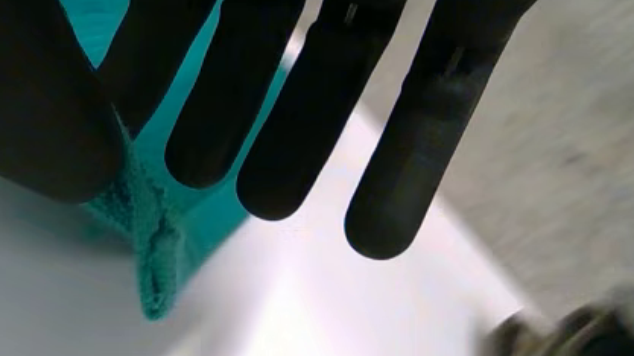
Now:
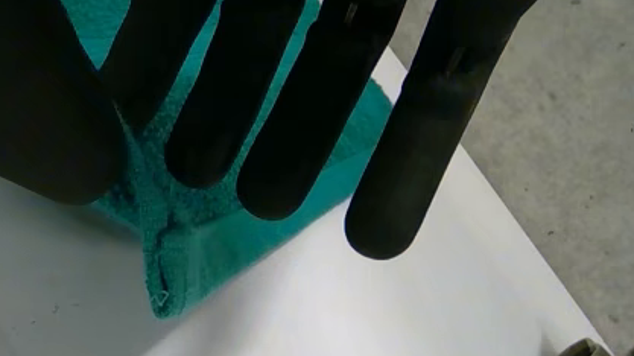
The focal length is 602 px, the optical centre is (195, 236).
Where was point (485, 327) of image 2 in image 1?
[416, 314]
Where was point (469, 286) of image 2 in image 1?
[395, 273]
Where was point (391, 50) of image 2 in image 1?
hidden
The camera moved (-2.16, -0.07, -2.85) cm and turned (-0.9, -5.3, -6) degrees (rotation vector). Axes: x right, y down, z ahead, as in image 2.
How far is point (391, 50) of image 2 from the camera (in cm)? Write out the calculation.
In image 1: hidden, so can't triangulate
Depth ≈ 59.0 cm
